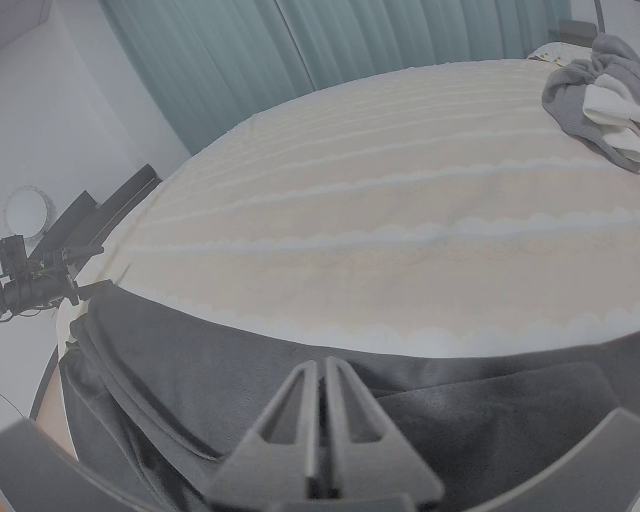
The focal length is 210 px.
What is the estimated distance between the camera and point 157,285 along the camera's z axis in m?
0.228

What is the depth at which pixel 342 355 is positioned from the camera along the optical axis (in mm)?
107

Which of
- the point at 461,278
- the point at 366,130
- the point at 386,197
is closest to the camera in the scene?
the point at 461,278

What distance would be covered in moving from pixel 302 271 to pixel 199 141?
94.18 inches

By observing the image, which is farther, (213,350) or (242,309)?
(242,309)

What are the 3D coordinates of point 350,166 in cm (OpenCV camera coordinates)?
(3.7, -10.5, 23.9)

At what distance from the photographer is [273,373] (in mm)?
112

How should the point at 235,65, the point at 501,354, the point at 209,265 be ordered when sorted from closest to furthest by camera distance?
the point at 501,354 < the point at 209,265 < the point at 235,65

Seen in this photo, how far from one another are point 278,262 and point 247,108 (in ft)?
5.987

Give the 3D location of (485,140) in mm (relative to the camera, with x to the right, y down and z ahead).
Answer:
(188, -129, 185)

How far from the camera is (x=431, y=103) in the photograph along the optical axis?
302 millimetres

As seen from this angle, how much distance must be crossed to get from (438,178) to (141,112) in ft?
8.425

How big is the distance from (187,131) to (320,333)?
2500 mm

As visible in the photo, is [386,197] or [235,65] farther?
[235,65]

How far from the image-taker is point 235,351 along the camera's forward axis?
129 millimetres

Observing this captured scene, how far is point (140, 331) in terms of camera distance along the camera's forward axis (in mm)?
173

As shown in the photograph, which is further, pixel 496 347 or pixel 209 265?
pixel 209 265

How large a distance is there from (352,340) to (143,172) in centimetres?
242.0

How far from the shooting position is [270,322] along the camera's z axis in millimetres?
140

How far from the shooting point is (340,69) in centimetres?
106.0

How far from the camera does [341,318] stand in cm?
12.5

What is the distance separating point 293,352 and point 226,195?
29.4cm

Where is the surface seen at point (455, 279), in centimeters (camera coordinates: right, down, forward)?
(7.9, 1.4, 11.3)
